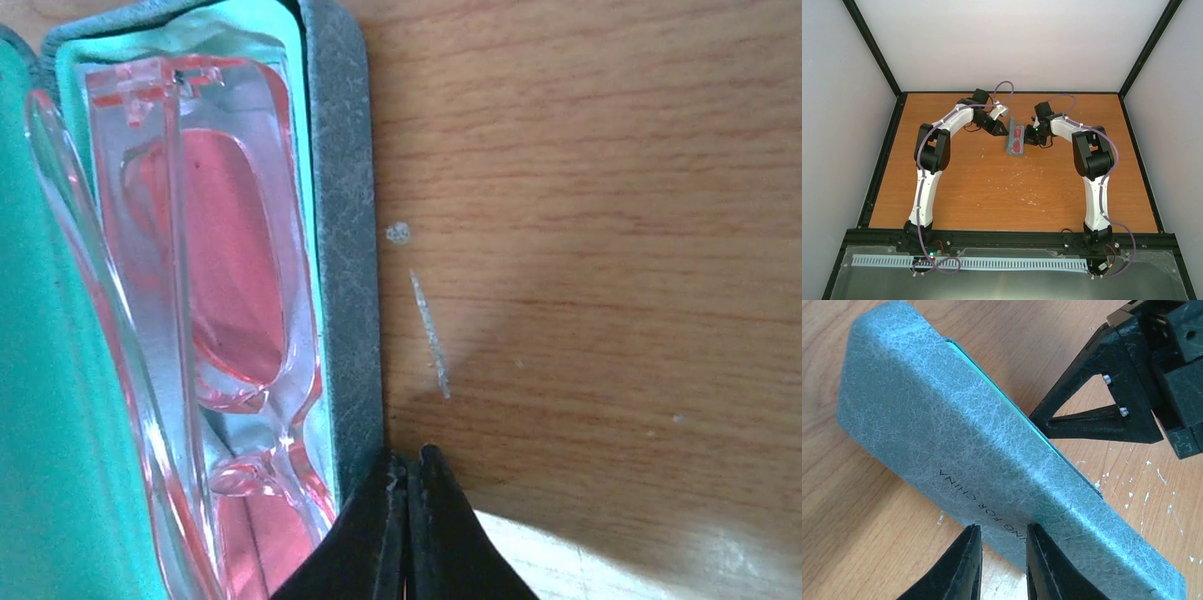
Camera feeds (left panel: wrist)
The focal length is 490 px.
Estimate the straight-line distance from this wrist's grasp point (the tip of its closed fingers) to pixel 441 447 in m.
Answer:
0.008

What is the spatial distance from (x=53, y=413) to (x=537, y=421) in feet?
0.350

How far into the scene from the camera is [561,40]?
6.5cm

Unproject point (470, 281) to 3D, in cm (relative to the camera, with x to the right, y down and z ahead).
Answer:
(1.2, -0.3, 8.1)

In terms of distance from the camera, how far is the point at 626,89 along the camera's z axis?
0.063 metres

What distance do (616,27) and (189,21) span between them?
0.071 metres

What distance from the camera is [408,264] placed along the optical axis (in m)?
0.086

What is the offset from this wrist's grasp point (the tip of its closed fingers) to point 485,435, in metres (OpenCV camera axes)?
(0.014, -0.008, -0.008)

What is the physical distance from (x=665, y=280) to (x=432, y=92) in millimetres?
44

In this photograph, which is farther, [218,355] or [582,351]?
[218,355]

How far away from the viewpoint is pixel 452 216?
8.0cm

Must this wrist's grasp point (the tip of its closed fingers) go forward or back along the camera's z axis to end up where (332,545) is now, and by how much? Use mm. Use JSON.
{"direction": "back", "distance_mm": 37}

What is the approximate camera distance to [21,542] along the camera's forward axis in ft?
0.356

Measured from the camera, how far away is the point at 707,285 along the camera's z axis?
64 millimetres

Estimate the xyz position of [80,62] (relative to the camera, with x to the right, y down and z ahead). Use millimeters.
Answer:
(-66, -49, 101)

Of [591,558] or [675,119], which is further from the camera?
[591,558]

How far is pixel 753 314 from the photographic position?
6.2 centimetres

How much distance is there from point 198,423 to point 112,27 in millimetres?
84

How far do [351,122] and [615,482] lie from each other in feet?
0.233

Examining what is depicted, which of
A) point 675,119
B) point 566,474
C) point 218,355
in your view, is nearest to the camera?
point 675,119

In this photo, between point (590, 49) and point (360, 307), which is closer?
point (590, 49)

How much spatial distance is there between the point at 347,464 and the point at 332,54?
68 millimetres

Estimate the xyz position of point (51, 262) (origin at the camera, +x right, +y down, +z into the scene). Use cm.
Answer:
(-7.9, -0.8, 10.9)

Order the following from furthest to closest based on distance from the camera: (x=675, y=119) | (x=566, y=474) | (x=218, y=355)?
(x=218, y=355) > (x=566, y=474) > (x=675, y=119)

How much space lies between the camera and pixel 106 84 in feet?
0.328

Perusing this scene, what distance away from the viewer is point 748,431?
0.066 meters

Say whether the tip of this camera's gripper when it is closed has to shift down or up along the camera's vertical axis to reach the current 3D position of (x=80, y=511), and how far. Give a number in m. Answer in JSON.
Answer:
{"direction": "down", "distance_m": 0.019}
